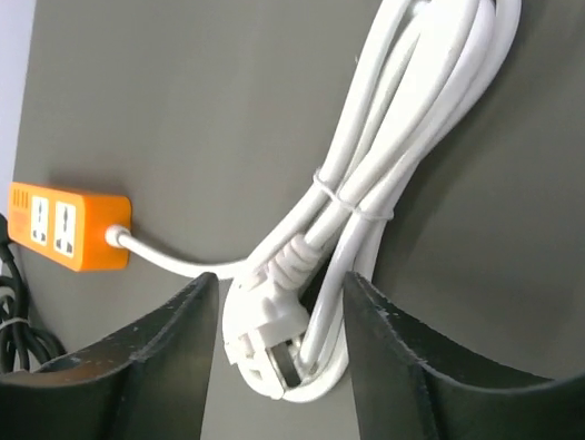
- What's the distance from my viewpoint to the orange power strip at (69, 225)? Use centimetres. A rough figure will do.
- 28 cm
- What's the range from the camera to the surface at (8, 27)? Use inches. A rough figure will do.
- 18 in
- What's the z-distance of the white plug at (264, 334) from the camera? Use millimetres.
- 160 mm
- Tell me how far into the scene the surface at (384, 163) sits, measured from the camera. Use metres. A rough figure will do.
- 0.13 m
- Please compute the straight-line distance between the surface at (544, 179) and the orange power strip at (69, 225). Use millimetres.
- 270 mm
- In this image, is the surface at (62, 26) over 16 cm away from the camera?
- yep
